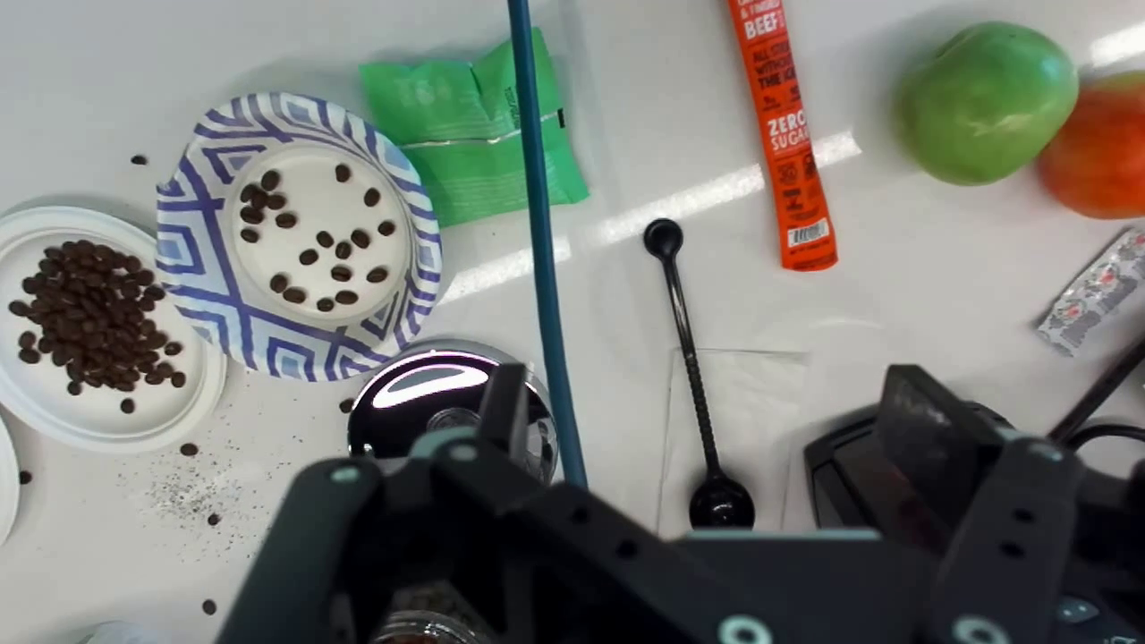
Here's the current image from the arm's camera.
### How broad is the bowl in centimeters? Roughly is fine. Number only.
14

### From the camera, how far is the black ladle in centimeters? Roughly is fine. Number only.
39

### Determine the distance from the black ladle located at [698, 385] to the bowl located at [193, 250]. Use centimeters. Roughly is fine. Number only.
29

